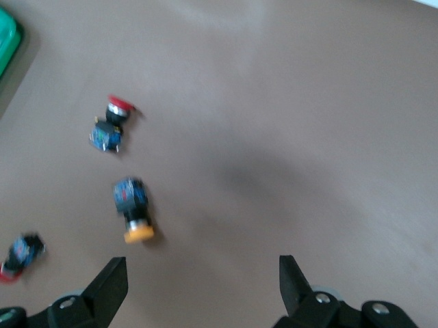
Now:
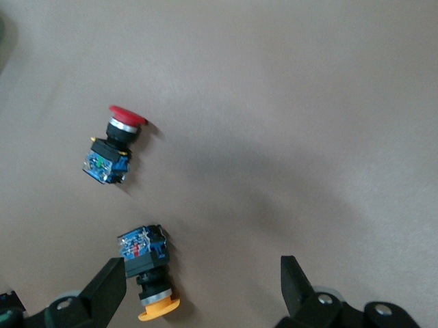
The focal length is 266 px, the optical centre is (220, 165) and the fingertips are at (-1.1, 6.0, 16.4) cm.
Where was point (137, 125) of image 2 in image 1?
[127, 110]
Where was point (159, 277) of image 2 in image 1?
[139, 213]
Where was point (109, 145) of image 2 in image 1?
[107, 124]
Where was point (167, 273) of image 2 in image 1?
[145, 210]
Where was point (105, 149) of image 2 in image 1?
[104, 126]
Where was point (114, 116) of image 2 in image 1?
[111, 102]
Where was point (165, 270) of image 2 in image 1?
[144, 209]
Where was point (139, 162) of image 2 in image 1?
[129, 138]
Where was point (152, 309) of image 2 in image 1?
[133, 231]
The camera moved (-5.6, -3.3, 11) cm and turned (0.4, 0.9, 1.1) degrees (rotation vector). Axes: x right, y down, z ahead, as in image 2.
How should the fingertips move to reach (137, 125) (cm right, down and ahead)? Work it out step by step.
Same point in image 1: (127, 110)
Lens distortion: small, but there's too little parallax to triangulate reliably
Depth ~ 27.7 cm
Right of the camera = (x - centre x) * depth / focal length = (137 - 220) * 27.7 / 266 = -8.6 cm
Down from the camera = (y - centre y) * depth / focal length = (125 - 165) * 27.7 / 266 = -4.2 cm
Offset = (right, down, depth) - fingertips = (-8.6, -4.2, 27.7) - (-1.1, 6.0, 16.4) = (-7.5, -10.2, 11.3) cm
If I closed now, would that point be between the fingertips? no
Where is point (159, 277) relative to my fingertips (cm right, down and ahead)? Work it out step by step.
Same point in image 1: (139, 213)
Lens distortion: small
Corrected for the turn = (139, 213) rotated by (-0.4, -0.9, -1.1) degrees = (135, 217)
Shift in y = 217 - 277 = -60 px
Pixels from centre = 217 - 165 = 52 px
Depth = (focal length * move down - pixels from centre * move ahead) / shift = (266 * (-3.3) - 52 * 11) / (-60) = (-877.8 - 572) / (-60) = -1449.8 / (-60) = 24.2 cm
Right of the camera ~ -5.6 cm
Down from the camera ~ 10.4 cm
Offset = (right, down, depth) - fingertips = (-5.6, 10.4, 24.2) - (-1.1, 6.0, 16.4) = (-4.5, 4.4, 7.8) cm
If I closed now, would that point be between the fingertips? no
